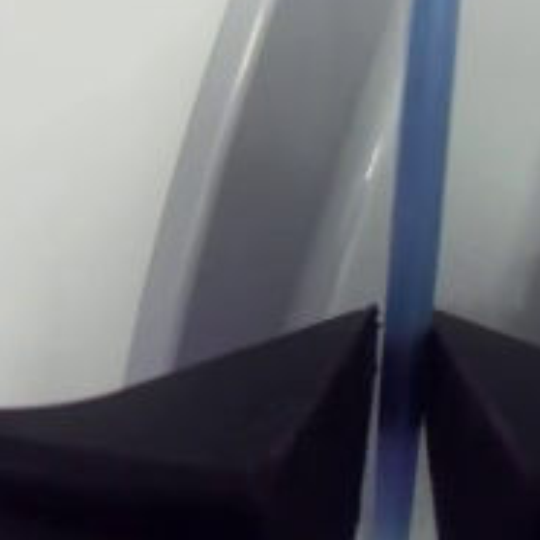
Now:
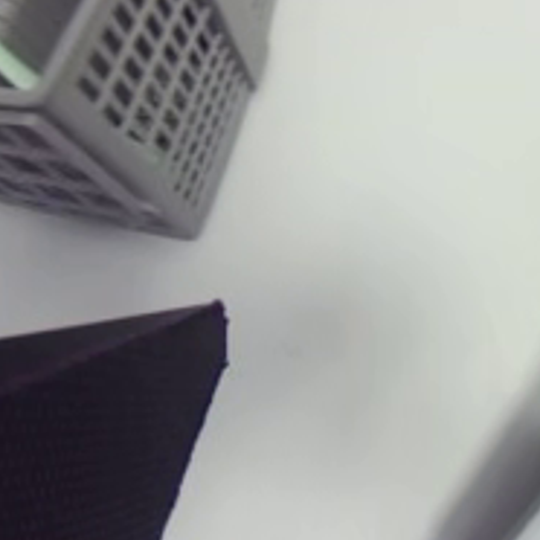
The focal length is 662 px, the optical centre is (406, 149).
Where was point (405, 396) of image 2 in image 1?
hidden
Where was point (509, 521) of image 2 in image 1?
out of view
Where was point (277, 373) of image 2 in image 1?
out of view
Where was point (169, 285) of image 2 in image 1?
out of view
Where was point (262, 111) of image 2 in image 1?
out of view
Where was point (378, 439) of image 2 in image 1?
hidden
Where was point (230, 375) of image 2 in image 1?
out of view
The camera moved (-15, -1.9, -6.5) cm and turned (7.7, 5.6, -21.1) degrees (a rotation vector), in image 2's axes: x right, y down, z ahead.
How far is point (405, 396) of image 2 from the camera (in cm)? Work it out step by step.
Same point in image 1: hidden, so can't triangulate
Depth ≈ 20.8 cm
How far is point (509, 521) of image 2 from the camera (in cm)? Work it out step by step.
Same point in image 1: out of view, so can't triangulate
Depth ≈ 18.8 cm
